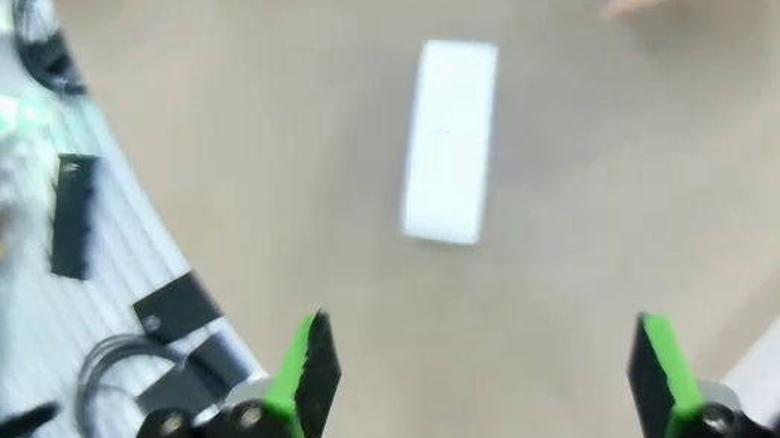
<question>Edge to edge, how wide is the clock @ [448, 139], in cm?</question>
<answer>5.2</answer>
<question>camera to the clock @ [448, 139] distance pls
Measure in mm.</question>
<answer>340</answer>
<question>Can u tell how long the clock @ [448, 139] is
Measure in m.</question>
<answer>0.131</answer>
